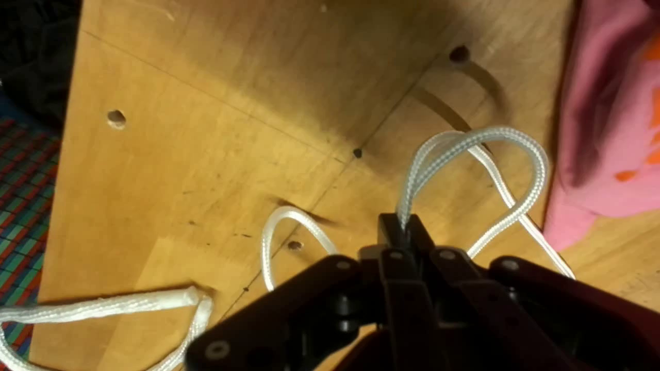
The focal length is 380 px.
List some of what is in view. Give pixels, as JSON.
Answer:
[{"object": "white braided rope", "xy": [538, 170]}]

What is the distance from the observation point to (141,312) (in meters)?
0.307

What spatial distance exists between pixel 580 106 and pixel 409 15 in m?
0.087

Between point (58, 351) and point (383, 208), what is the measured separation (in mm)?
382

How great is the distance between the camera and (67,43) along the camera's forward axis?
1004mm

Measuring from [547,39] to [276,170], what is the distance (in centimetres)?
14.9

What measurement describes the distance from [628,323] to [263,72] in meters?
0.163

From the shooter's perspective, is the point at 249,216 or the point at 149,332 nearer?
the point at 249,216

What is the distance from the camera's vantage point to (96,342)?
0.372m

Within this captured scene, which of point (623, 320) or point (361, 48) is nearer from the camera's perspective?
point (623, 320)

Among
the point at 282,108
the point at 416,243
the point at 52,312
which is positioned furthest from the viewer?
the point at 52,312

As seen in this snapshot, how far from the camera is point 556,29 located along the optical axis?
6.40 inches

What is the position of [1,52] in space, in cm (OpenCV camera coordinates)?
(-87.6, -36.1, 100.6)

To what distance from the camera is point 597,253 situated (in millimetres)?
258

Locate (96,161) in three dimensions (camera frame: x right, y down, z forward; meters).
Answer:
(-0.137, -0.016, 0.220)

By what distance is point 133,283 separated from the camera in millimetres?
301

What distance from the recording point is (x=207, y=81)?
0.184 meters

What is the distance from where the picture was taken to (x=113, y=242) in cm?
26.9
